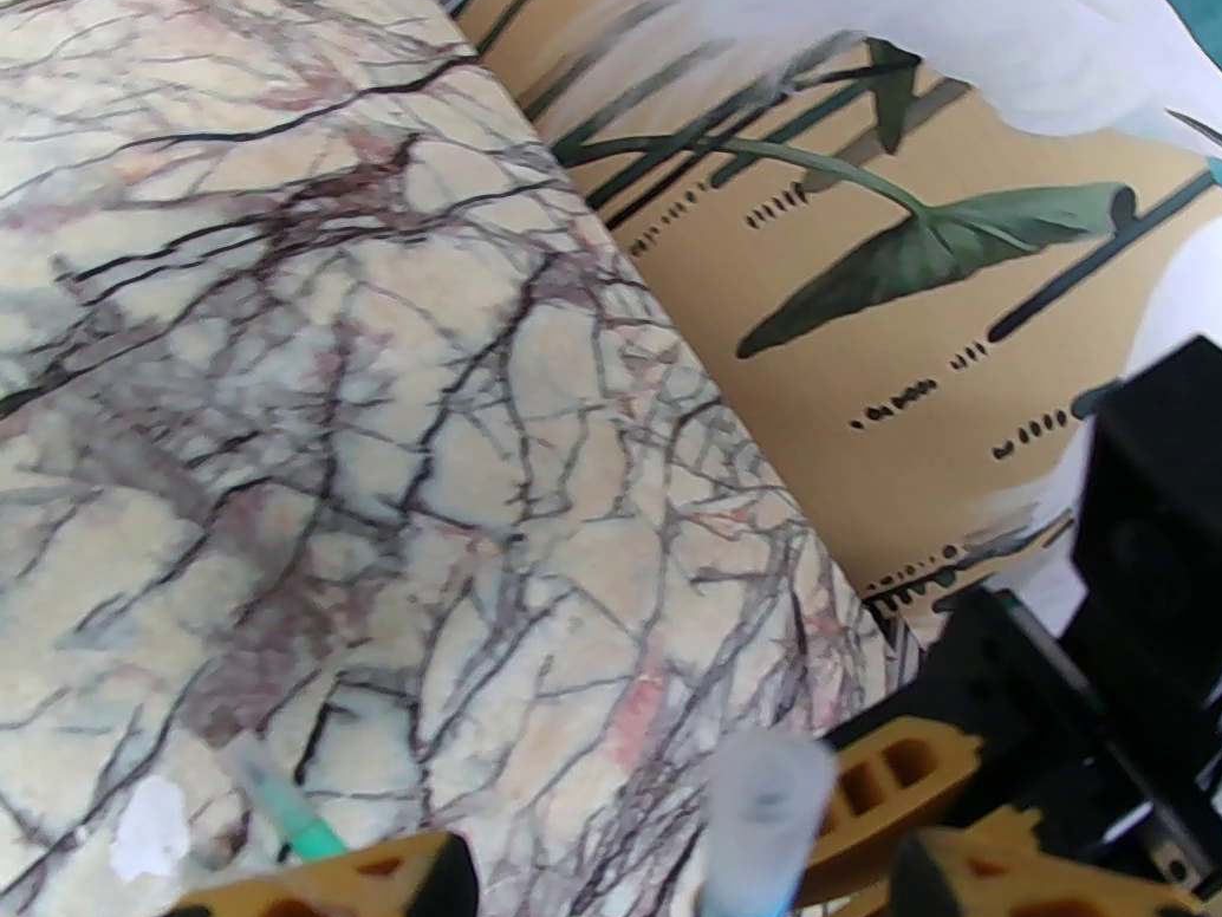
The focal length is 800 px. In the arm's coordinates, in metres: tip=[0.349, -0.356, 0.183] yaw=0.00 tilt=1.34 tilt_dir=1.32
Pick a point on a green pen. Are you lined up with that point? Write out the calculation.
Green pen: at (275, 797)
Where the gripper would land, going straight down: (225, 914)
Offset right in the picture ≈ 0.006 m
Offset up in the picture ≈ 0.041 m
Picture right, in the arm's axes = (cos(yaw), sin(yaw)) = (cos(0.00), sin(0.00)) = (1.000, 0.000)
Picture up, in the arm's axes = (-sin(yaw), cos(yaw)) = (0.000, 1.000)
Move = offset right × picture right + offset up × picture up = 0.006 × (1.000, 0.000) + 0.041 × (0.000, 1.000) = (0.006, 0.041) m
Target = tip + move = (0.349, -0.356) + (0.006, 0.041) = (0.355, -0.315) m
Length of the move = √(0.006² + 0.041²) = 0.041 m
Lined up (within 0.02 m)? 0.041 ≥ 0.02, so no
